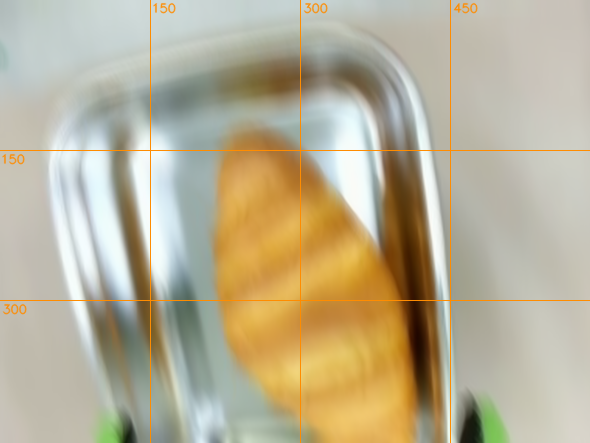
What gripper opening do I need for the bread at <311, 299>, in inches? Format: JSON {"result_in": 2.5}
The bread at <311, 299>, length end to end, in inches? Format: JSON {"result_in": 4.5}
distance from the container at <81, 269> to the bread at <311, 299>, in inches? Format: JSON {"result_in": 3.3}
